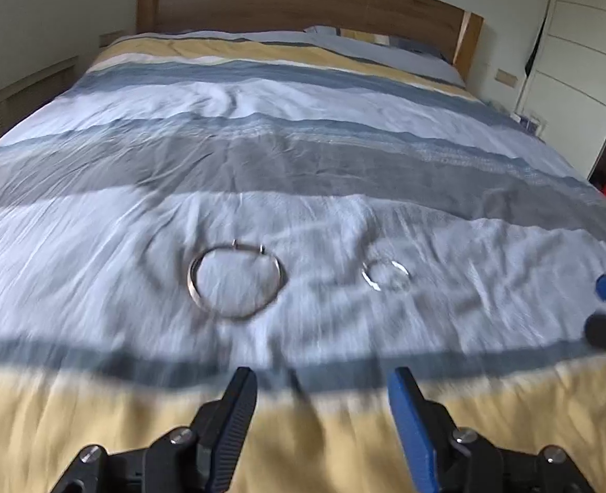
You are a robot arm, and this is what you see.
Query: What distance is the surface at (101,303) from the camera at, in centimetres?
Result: Roughly 18.8 cm.
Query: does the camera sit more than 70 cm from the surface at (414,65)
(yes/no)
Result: yes
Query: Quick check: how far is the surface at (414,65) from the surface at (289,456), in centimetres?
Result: approx 157.7 cm
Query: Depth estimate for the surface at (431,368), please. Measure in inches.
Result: Its depth is about 7.4 in.
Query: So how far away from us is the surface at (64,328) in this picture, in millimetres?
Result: I'd say 167 mm.
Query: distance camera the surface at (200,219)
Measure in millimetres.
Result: About 273 mm from the camera.
